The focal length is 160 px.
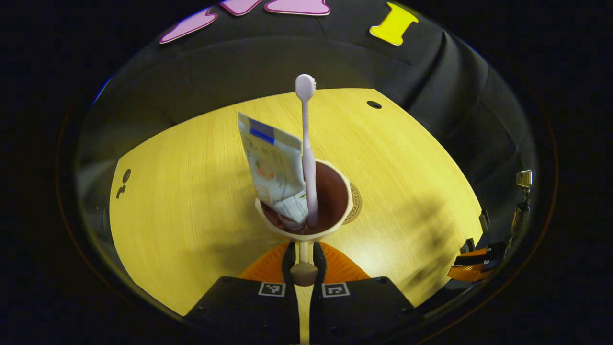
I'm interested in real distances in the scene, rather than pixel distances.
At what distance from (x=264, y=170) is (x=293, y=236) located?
0.055 metres

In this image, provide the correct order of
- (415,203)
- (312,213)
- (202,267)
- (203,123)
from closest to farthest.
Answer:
(312,213), (202,267), (415,203), (203,123)

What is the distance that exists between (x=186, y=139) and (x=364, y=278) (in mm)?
468

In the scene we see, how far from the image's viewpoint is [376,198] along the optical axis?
0.259 meters

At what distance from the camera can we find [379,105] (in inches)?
17.45

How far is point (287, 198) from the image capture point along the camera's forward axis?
3.93 inches

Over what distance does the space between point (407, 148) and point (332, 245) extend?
334mm

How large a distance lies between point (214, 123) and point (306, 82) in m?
0.360

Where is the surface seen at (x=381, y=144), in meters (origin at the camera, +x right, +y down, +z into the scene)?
(0.189, -0.090, 0.335)

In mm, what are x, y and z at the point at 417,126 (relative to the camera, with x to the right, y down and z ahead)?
(397, -203, 406)

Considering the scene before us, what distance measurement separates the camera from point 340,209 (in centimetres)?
12.3

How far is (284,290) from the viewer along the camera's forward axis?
60 millimetres

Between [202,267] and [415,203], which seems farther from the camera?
[415,203]

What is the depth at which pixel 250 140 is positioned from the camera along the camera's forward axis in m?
0.080

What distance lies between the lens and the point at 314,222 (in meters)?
0.130

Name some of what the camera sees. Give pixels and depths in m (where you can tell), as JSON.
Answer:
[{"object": "cup", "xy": [330, 204]}, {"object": "table", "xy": [191, 191], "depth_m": 0.241}, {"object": "toothpaste", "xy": [275, 167], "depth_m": 0.083}, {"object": "coaster", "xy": [355, 203]}, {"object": "toothbrush", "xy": [306, 143], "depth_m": 0.110}]

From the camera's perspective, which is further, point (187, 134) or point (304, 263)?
point (187, 134)

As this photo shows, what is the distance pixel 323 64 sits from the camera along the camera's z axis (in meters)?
0.322
